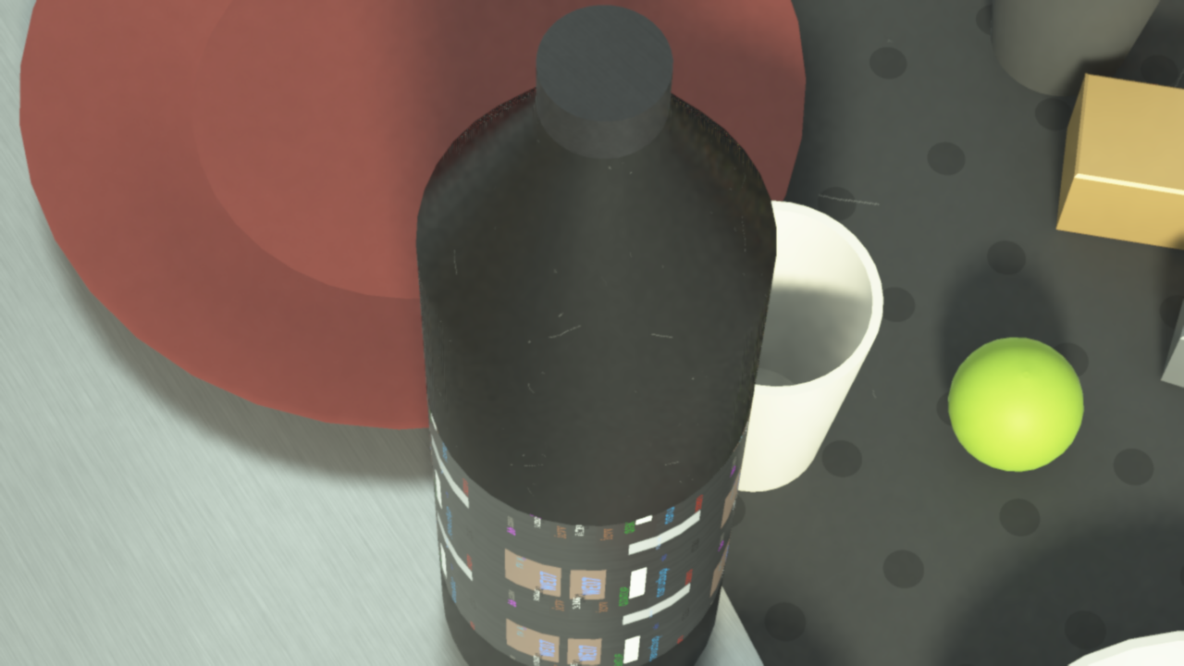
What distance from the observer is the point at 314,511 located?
0.901 metres

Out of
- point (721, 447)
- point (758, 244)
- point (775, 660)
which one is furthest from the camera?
point (775, 660)

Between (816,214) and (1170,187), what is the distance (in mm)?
141

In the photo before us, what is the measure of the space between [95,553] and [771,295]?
230 mm

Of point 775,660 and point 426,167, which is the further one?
point 426,167

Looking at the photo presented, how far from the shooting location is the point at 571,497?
716mm

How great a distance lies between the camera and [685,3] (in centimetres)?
97.7

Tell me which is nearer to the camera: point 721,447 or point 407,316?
point 721,447

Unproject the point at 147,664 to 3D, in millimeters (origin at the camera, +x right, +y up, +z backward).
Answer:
(-139, -103, -876)

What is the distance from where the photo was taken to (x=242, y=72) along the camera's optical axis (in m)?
0.969

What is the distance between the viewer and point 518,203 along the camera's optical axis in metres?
0.641

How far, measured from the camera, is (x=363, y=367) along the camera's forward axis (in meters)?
0.908

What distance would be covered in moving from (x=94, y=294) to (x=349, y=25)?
0.140m

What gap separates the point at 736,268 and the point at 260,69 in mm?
349

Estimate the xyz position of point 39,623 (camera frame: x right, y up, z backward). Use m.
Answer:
(-0.173, -0.091, -0.882)

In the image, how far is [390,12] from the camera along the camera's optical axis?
981 mm

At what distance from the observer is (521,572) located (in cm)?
77.2
